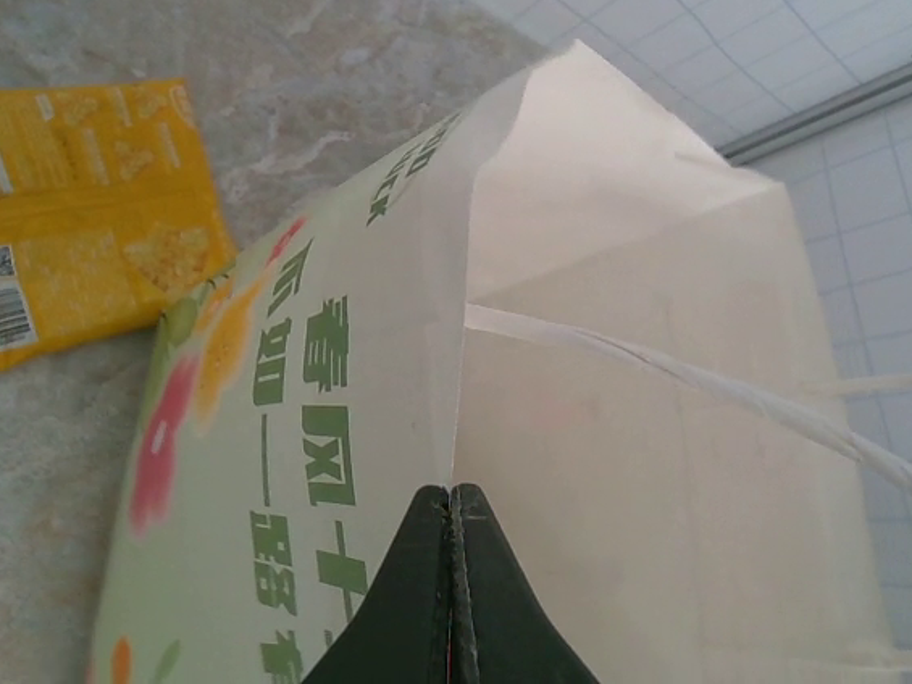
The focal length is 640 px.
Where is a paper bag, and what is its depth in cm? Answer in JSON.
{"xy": [651, 394], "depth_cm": 26.8}
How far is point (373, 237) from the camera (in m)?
0.140
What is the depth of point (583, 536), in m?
0.250
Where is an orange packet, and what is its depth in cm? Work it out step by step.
Position in the image: (62, 216)
Edge pixels: (33, 89), (108, 336)
Size in the image = sqrt((108 - 33)^2 + (336 - 89)^2) = 258 px
Physical size: about 13.1 cm
Distance = focal length * physical size / size in the image = 640 * 13.1 / 258 = 32.5 cm
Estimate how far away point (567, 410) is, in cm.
25.8
